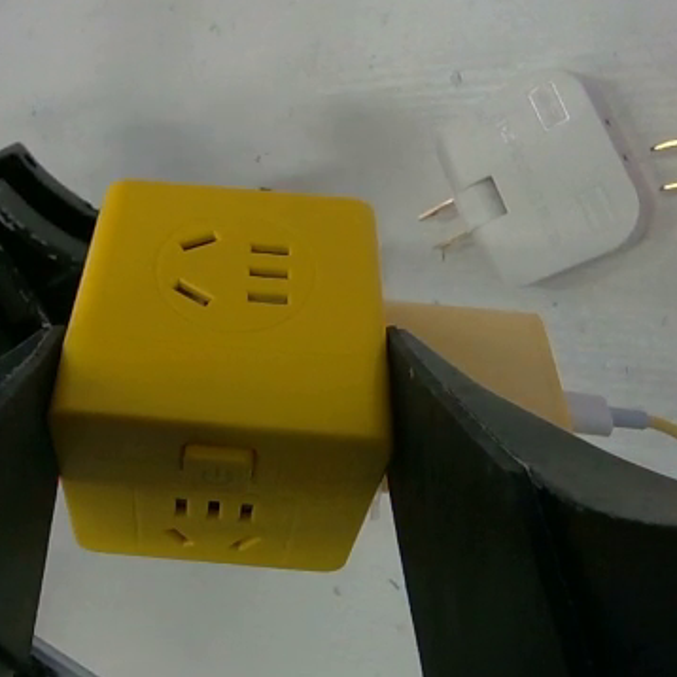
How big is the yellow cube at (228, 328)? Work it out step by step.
Real span ≈ 7.6 cm
Endpoints: (209, 561), (240, 192)
Span in the image = sqrt((240 - 209)^2 + (561 - 192)^2) = 370 px
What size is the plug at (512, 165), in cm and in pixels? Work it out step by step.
Real span ≈ 6.2 cm
Endpoints: (484, 104), (560, 271)
Span in the image = sqrt((560 - 484)^2 + (271 - 104)^2) = 183 px
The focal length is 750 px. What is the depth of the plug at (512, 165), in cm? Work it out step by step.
Depth = focal length * real span / span in the image = 750 * 6.2 / 183 = 25.4 cm
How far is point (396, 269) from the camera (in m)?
0.300
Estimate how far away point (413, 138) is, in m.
0.291
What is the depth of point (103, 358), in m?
0.128
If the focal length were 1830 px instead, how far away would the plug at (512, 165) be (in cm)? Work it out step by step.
Depth = focal length * real span / span in the image = 1830 * 6.2 / 183 = 62.0 cm
